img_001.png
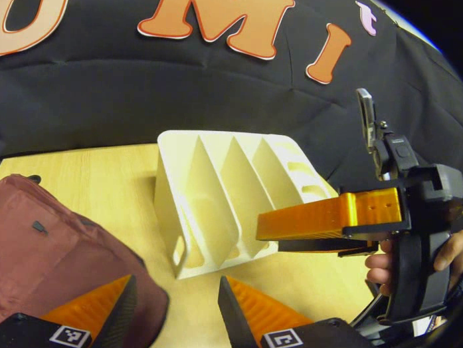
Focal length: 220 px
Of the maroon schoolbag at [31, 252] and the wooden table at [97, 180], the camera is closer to the maroon schoolbag.
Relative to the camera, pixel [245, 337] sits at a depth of 0.067 metres.
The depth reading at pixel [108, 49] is 0.347 metres.
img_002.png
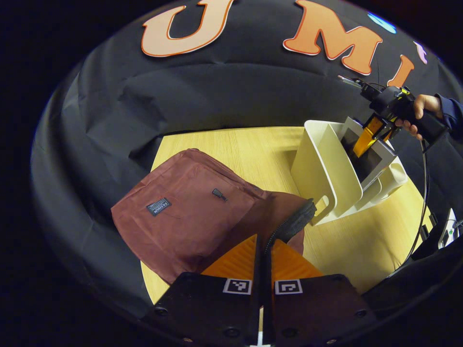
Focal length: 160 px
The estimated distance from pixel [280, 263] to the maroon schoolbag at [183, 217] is 0.256 metres.
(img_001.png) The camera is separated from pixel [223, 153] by 0.508 metres.
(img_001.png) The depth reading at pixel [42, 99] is 0.342 metres.
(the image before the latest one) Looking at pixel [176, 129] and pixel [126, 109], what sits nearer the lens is pixel [126, 109].
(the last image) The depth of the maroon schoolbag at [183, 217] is 0.302 metres.
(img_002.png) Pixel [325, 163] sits 0.407 metres from the camera.
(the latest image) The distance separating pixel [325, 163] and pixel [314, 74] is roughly 0.361 metres.
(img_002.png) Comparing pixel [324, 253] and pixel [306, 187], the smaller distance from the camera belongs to pixel [324, 253].
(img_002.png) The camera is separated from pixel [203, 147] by 0.581 metres.
